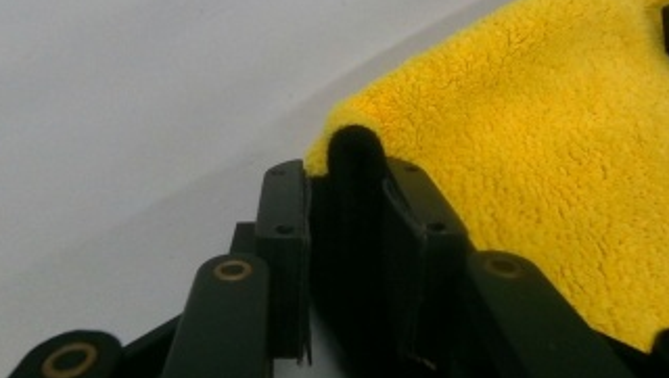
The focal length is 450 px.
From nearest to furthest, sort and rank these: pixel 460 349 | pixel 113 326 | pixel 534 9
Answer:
pixel 460 349 < pixel 113 326 < pixel 534 9

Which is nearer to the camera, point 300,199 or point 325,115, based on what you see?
point 300,199

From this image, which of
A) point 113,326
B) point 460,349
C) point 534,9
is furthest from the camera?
point 534,9

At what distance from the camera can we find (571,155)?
0.109 metres

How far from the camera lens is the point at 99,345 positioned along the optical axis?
5.9 cm

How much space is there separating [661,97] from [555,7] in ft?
0.119

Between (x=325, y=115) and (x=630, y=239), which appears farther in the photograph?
(x=325, y=115)

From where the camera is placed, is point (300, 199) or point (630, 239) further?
point (630, 239)

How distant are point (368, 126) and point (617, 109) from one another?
66 millimetres

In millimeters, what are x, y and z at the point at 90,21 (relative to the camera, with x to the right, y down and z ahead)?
(-70, -48, 122)

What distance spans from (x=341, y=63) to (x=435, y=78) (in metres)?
0.036

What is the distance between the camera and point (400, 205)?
0.080m

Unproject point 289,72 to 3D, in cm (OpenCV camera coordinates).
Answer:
(-1.3, -3.3, 12.7)

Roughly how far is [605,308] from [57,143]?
0.128 metres

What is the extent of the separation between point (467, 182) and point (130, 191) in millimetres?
79

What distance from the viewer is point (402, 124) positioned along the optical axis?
10.3cm

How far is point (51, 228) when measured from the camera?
0.326 feet

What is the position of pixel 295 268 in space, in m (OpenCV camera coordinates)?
(-0.006, 0.013, 0.073)

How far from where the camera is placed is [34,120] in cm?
10.8

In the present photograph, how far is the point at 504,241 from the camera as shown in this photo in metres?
0.100

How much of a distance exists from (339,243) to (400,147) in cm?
2.9

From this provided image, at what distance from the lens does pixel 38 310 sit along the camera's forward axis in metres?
0.093

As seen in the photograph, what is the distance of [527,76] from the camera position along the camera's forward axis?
117 millimetres
